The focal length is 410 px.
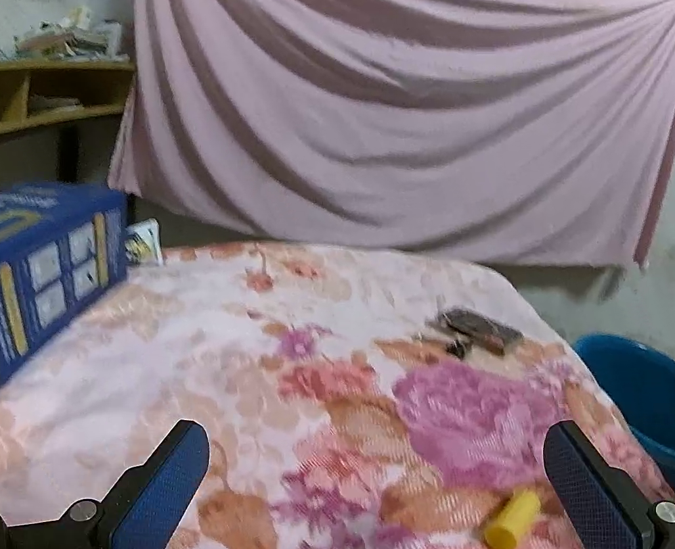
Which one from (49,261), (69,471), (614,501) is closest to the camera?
(614,501)

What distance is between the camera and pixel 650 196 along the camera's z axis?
1.025 metres

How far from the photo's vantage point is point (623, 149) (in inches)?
39.63

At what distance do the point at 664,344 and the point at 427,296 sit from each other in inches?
65.45

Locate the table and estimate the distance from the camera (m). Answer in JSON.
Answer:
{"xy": [252, 392], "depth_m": 0.205}

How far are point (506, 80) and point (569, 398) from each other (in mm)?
1047

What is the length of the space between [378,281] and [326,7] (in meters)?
0.954

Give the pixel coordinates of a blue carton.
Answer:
(2, 286)

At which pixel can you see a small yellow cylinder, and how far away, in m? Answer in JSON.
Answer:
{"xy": [512, 519], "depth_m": 0.131}

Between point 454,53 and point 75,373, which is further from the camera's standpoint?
point 454,53

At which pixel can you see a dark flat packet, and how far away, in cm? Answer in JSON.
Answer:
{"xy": [481, 327], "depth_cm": 32.8}

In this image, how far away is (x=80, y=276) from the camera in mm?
231

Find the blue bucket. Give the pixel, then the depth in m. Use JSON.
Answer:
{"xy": [655, 407], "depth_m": 0.433}

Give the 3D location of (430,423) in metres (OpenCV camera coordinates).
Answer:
(0.050, 0.080, 0.203)

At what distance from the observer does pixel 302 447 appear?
0.176 meters

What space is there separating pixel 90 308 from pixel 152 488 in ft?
0.713

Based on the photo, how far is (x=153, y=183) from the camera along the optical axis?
1.129 meters

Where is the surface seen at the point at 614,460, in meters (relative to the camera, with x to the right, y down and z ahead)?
(0.173, 0.114, 0.189)

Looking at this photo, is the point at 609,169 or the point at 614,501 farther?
the point at 609,169

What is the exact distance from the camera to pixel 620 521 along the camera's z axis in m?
0.053

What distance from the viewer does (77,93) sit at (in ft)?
2.972

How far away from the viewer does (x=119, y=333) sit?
22.8cm
